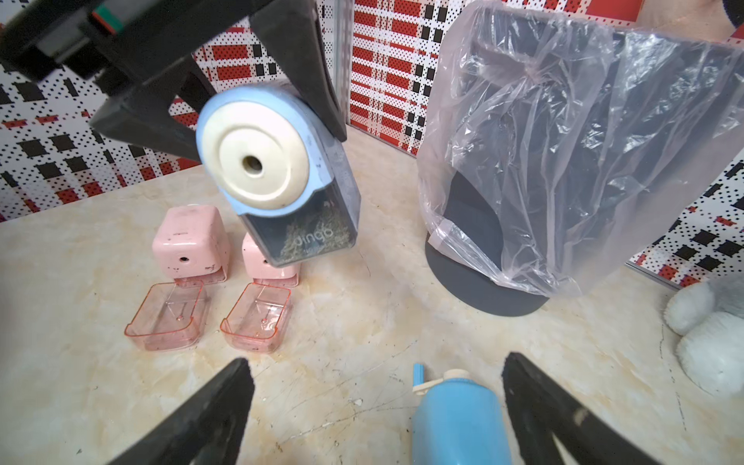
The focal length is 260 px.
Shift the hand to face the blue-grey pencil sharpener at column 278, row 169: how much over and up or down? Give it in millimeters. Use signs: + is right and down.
[-44, -58]
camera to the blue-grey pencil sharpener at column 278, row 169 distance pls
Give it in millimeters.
117
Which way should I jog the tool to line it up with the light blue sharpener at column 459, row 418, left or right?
right
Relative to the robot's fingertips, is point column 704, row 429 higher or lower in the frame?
lower
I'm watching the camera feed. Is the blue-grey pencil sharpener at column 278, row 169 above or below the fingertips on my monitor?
above
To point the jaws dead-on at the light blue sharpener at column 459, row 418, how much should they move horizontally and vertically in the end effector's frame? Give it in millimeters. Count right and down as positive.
[58, 105]
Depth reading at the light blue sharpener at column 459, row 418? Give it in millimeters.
182
